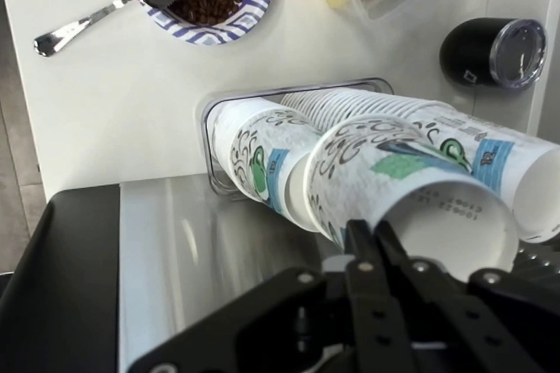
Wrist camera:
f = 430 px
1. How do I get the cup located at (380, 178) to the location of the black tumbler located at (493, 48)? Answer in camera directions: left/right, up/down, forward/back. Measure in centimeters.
Right by 20.5 centimeters / up by 17.0 centimeters / forward by 33.0 centimeters.
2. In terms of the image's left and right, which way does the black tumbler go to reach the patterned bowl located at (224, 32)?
Left.
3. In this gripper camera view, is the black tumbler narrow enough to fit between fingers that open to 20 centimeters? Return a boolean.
True
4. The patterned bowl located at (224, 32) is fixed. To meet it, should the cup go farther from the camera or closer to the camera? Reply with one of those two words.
Farther.
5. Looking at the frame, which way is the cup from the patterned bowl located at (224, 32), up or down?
Down.
